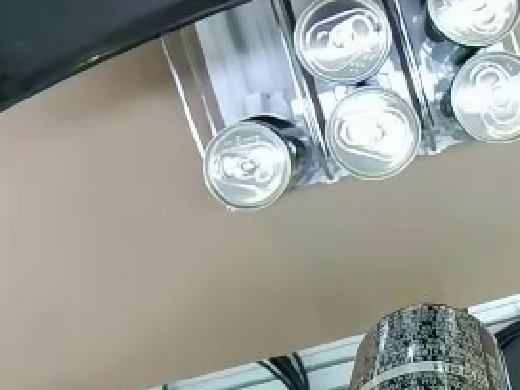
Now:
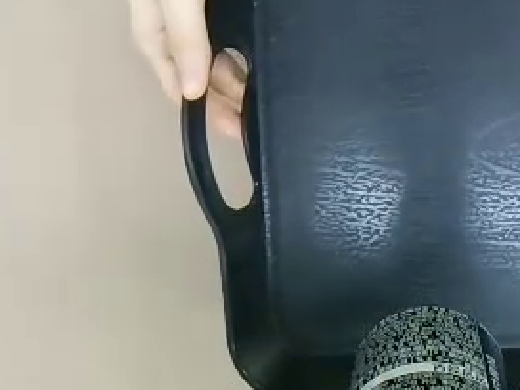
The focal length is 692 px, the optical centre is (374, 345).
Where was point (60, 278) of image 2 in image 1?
out of view
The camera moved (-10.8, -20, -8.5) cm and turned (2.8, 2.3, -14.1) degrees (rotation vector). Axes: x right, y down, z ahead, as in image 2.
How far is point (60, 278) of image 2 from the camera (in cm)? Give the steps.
Same point in image 1: out of view, so can't triangulate
Depth by eye ≈ 57.7 cm
